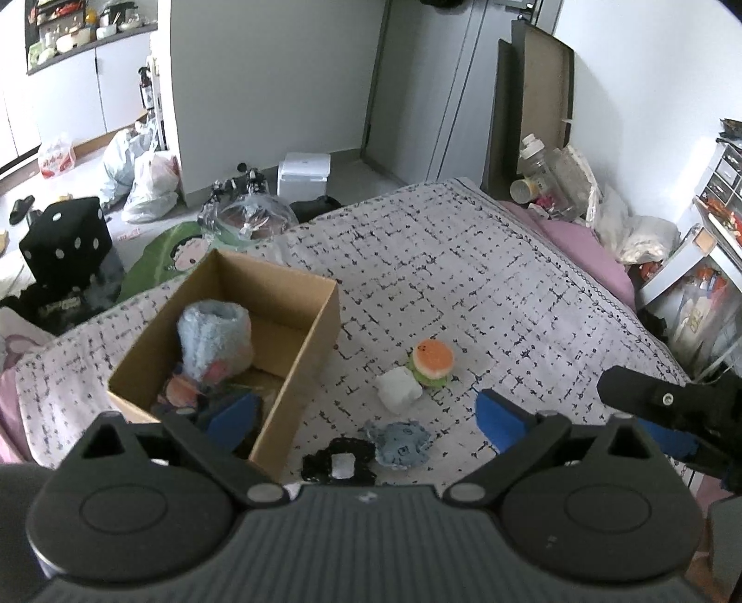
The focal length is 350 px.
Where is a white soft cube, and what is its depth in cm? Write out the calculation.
Location: (398, 388)
Opposite edges: (386, 372), (410, 405)
Apparent span = sqrt((410 - 386)**2 + (405 - 372)**2) = 41 px
Physical span ~ 4.3 cm
Distance from the camera = focal length * physical span / apparent span = 350 * 4.3 / 41 = 36.7 cm
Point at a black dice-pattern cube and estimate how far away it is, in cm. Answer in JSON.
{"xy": [73, 252], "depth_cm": 79.0}
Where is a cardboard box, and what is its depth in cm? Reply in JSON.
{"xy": [292, 306], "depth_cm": 37.5}
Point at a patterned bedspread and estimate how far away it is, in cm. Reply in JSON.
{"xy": [423, 260], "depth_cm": 51.5}
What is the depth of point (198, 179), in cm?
120.0
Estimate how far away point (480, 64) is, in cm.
94.4
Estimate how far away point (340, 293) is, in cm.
45.3
